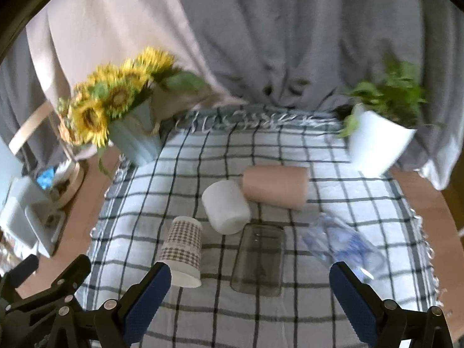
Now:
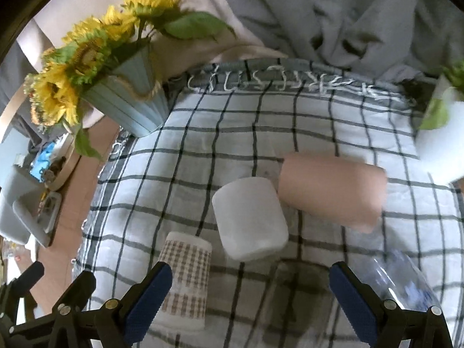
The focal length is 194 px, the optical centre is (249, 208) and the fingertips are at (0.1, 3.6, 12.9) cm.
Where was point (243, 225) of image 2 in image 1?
[221, 206]
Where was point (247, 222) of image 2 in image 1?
[224, 204]
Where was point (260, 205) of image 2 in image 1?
[231, 194]
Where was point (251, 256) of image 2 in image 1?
[229, 229]
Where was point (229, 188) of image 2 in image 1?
[211, 187]
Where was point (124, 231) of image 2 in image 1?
[133, 230]
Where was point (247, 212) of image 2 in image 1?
[223, 198]
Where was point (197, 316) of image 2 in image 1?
[195, 266]
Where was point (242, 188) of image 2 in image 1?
[219, 186]
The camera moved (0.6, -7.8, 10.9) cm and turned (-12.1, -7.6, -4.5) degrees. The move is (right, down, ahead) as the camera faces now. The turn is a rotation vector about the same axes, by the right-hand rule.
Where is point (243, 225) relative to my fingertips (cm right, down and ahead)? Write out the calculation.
Same point in image 1: (221, 206)
Lens distortion: small
Without the rotation = (221, 206) rotated by (12.1, 7.6, 4.5) degrees = (248, 163)
Parallax in y = 163 - 225 = -62 px
Pixels from centre = 163 - 208 = -45 px
Depth = (focal length × move down - pixels from centre × move ahead) / parallax = (194 × (-7.8) - (-45) × 10.9) / (-62) = (-1513.2 - (-490.5)) / (-62) = -1022.7 / (-62) = 16.5 cm
Right of the camera = (x - centre x) × depth / focal length = (243 - 249) × 16.5 / 194 = -0.5 cm
Down from the camera = (y - centre y) × depth / focal length = (225 - 208) × 16.5 / 194 = 1.4 cm
Offset = (right, down, depth) - fingertips = (-0.5, 1.4, 16.5) - (0.1, 3.6, 12.9) = (-0.6, -2.2, 3.6) cm
Would closing now pinch that exact spot? no
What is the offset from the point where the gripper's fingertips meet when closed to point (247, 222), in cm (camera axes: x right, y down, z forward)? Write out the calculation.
Same point in image 1: (224, 204)
Lens distortion: small
Without the rotation = (224, 204) rotated by (12.1, 7.6, 4.5) degrees = (252, 161)
Parallax in y = 161 - 222 = -61 px
Pixels from centre = 161 - 208 = -47 px
Depth = (focal length × move down - pixels from centre × move ahead) / parallax = (194 × (-7.8) - (-47) × 10.9) / (-61) = (-1513.2 - (-512.3)) / (-61) = -1000.9 / (-61) = 16.4 cm
Right of the camera = (x - centre x) × depth / focal length = (247 - 249) × 16.4 / 194 = -0.2 cm
Down from the camera = (y - centre y) × depth / focal length = (222 - 208) × 16.4 / 194 = 1.2 cm
Offset = (right, down, depth) - fingertips = (-0.2, 1.2, 16.4) - (0.1, 3.6, 12.9) = (-0.3, -2.4, 3.5) cm
Would closing now pinch that exact spot? no
